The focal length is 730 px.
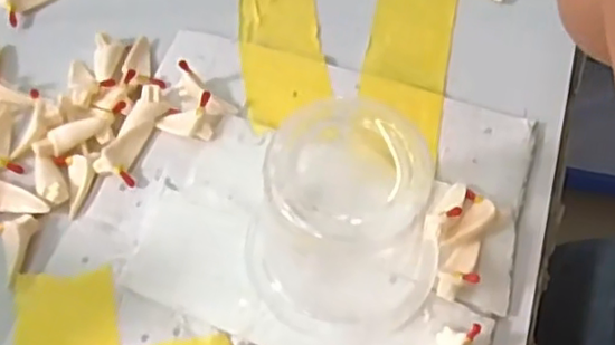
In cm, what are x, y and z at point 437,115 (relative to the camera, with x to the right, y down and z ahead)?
(3.0, -1.3, 16.7)

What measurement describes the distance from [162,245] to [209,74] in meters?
0.05

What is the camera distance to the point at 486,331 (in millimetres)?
141

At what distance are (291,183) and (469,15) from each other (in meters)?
0.09

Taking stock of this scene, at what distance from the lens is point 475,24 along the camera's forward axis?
0.18m

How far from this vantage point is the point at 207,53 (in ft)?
0.59

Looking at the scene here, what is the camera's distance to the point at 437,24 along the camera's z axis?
183 millimetres

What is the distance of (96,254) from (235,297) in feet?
0.10

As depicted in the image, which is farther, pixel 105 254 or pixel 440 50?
pixel 440 50

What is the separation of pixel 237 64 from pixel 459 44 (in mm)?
55

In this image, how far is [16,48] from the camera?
184 millimetres

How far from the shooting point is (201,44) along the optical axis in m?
0.18

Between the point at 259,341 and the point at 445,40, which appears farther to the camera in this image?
the point at 445,40

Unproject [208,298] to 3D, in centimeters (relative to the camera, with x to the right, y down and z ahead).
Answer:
(-1.9, 2.5, 14.3)

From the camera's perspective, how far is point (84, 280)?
14.9cm

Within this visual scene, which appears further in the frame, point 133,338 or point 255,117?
point 255,117

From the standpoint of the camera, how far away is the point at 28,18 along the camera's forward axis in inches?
7.39

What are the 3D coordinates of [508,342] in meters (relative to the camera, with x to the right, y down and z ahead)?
(0.040, 0.034, 0.143)

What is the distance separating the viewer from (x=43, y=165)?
16.3 centimetres

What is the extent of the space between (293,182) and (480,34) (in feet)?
0.28

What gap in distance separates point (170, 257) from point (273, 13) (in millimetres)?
72
